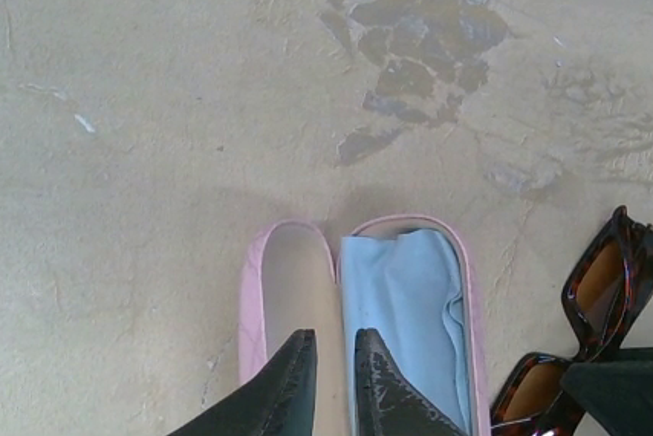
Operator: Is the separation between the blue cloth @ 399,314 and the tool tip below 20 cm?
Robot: yes
